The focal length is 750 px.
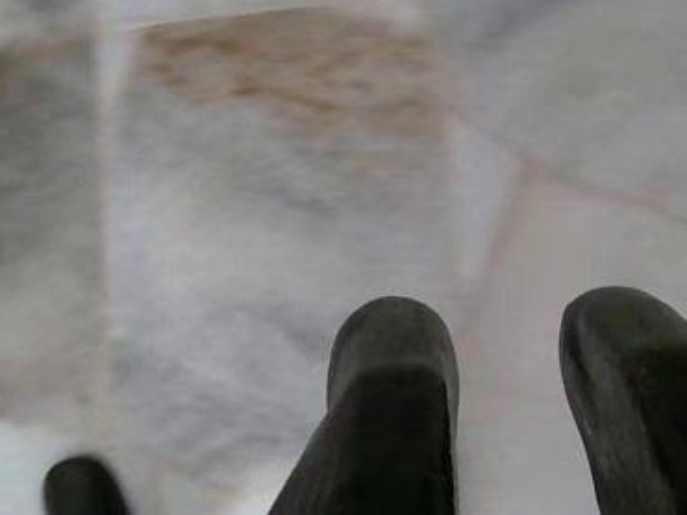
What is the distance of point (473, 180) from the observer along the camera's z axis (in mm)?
655

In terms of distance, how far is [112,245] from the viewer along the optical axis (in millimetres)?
698

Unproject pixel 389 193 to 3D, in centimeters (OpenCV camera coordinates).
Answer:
(4.1, -5.6, 66.5)

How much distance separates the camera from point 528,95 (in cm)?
65.4

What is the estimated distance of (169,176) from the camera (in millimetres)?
695

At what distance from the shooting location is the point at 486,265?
647 millimetres

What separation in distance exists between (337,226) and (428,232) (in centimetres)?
8.0

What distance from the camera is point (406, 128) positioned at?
66.7cm

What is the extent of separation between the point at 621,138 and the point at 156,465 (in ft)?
1.641

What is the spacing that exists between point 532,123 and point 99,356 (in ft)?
1.433

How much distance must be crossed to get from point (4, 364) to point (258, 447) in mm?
243

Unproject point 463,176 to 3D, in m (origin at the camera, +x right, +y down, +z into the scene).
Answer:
(0.106, -0.071, 0.656)

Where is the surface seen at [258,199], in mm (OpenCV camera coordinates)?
(-75, -51, 682)

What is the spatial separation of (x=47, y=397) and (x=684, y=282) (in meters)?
0.572

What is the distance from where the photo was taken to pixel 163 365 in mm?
681

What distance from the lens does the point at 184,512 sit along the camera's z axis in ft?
2.188

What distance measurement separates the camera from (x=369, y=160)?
67.0 cm

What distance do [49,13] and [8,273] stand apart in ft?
0.793
